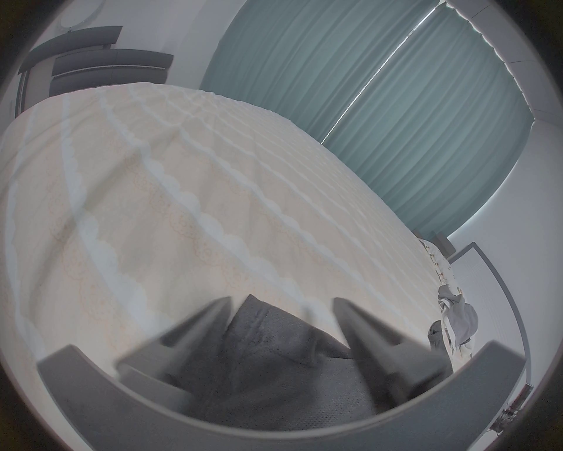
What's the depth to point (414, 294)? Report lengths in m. Around 0.272m.
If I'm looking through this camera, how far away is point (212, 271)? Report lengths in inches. Somewhere near 3.8in.
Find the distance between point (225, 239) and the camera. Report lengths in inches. Roughly 4.6in from the viewpoint.
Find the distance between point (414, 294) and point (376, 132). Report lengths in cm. 132.7cm
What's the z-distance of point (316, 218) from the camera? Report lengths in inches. Its depth is about 8.6in.
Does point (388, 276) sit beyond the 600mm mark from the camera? no
